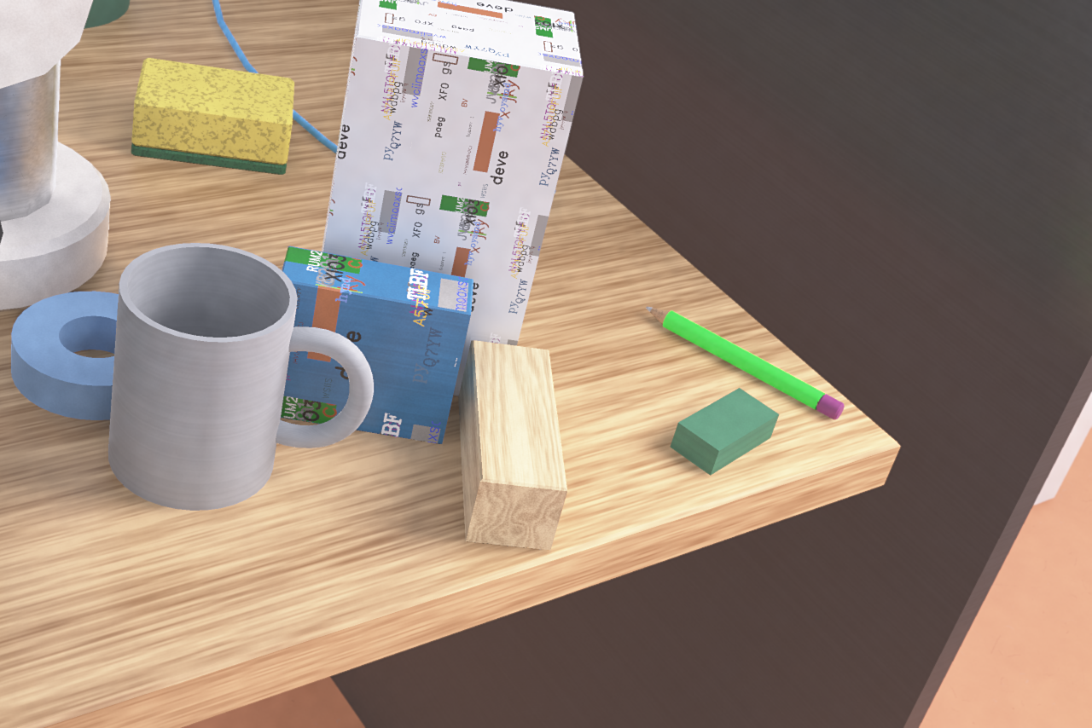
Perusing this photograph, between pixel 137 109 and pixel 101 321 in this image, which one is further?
pixel 137 109

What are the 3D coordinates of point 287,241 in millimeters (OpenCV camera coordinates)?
(-137, -65, 831)

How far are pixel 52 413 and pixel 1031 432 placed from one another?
53.1 centimetres

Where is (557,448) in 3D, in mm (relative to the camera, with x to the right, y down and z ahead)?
(5, 37, 677)

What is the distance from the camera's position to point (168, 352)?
605mm

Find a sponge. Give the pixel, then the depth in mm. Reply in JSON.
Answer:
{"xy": [212, 117], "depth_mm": 859}

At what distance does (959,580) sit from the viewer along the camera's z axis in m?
0.95

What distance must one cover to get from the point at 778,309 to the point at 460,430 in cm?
36.7

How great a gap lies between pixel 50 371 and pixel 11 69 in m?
0.13

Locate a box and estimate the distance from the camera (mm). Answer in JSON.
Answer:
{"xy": [390, 333], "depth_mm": 684}

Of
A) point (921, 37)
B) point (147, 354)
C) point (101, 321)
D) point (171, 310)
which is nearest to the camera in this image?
point (147, 354)

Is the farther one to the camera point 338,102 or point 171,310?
point 338,102

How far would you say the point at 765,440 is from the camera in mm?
776

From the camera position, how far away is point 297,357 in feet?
2.27

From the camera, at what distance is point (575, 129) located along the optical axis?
1173 millimetres

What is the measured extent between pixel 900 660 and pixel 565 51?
514 millimetres

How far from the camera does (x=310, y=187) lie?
34.72 inches

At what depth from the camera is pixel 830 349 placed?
1.00 metres

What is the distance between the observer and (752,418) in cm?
76.3
